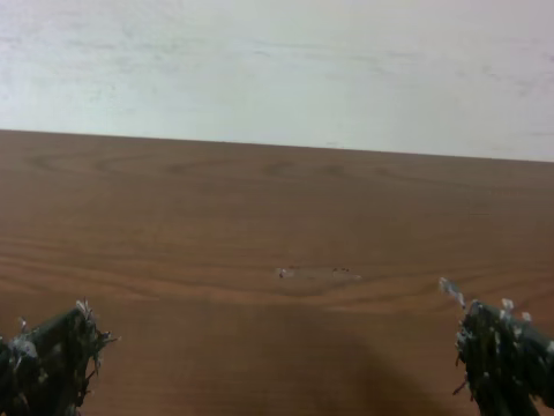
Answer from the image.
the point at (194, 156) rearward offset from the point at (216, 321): 258 mm
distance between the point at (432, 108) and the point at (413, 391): 451 mm
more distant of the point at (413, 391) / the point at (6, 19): the point at (6, 19)
